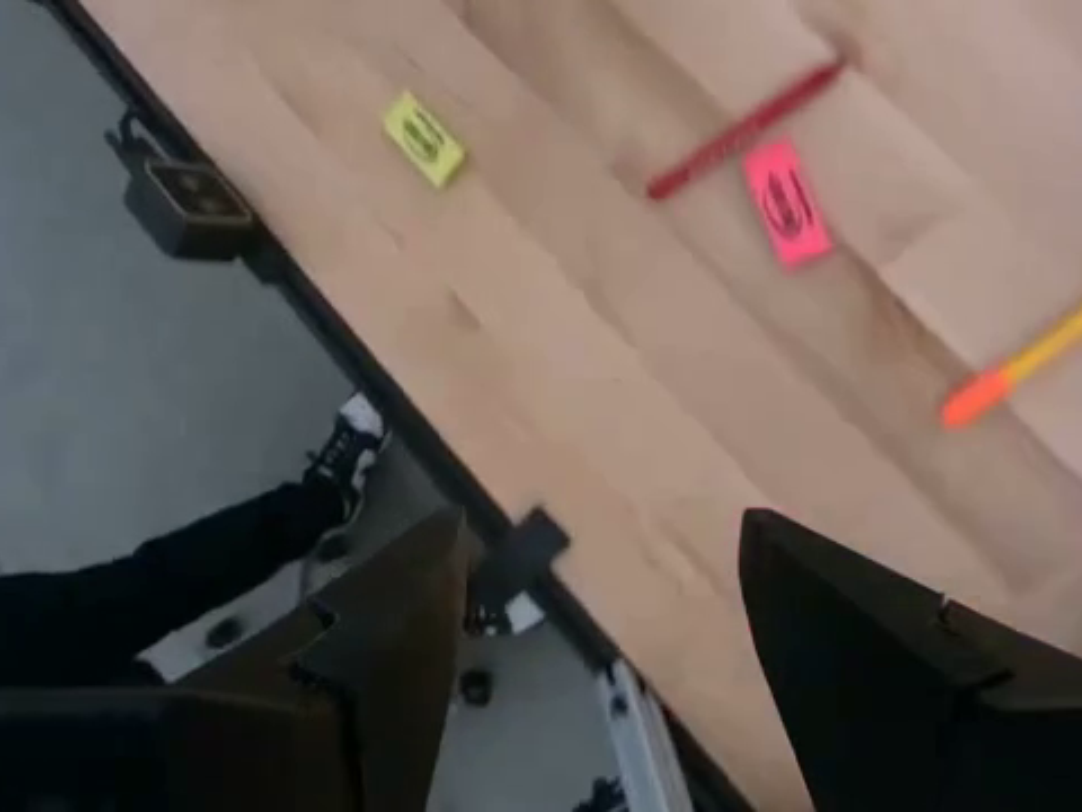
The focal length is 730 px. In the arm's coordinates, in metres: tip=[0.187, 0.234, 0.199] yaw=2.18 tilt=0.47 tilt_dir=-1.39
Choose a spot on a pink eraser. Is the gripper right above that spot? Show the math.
Pink eraser: at (790, 215)
Where the gripper would land: (783, 375)
Gap right in the picture ~ 0.000 m
Gap up in the picture ~ 0.063 m
Picture right, in the arm's axes = (cos(yaw), sin(yaw)) = (cos(2.18), sin(2.18)) = (-0.572, 0.820)
Picture up, in the arm's axes = (-sin(yaw), cos(yaw)) = (-0.820, -0.572)
Move = gap right * picture right + gap up * picture up = 0.000 * (-0.572, 0.820) + 0.063 * (-0.820, -0.572) = (-0.052, -0.036) m
New position = tip + move = (0.187, 0.234) + (-0.052, -0.036) = (0.135, 0.198) m
Distance to move = sqrt((-0.052)**2 + (-0.036)**2) = 0.063 m
Lined up (within 0.02 m)? 0.063 >= 0.02, so no
